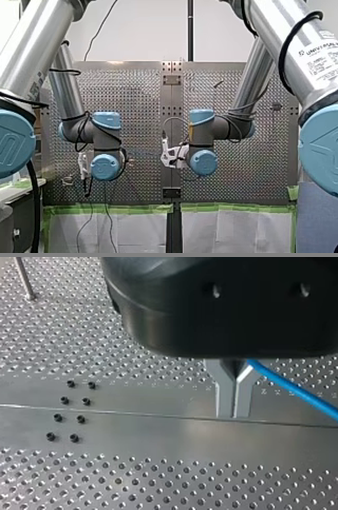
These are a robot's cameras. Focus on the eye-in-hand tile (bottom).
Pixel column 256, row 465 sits 48.8 cm from the camera.
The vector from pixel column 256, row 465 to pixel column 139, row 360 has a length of 24.3 cm.
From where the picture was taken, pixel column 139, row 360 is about 61.7 cm away.
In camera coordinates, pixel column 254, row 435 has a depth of 51.7 cm.
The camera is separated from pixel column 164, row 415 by 54.6 cm.
